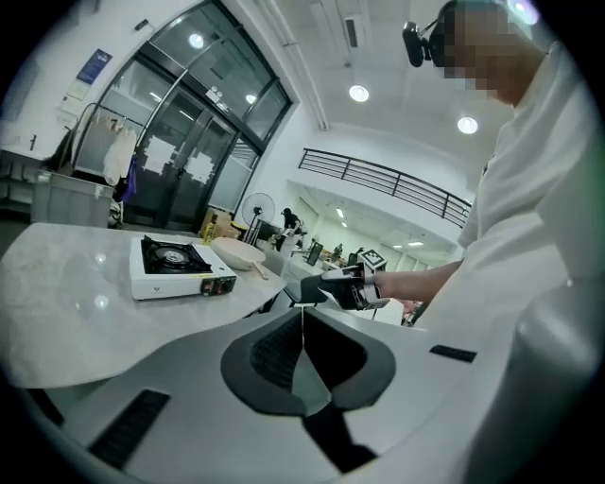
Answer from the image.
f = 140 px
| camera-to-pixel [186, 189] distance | 2.17 meters |
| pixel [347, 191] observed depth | 3.73 meters |
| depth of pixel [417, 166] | 3.03 meters |
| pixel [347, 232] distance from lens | 6.60 meters |
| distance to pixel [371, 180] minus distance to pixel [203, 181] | 1.11 meters |
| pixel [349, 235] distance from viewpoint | 6.55 meters |
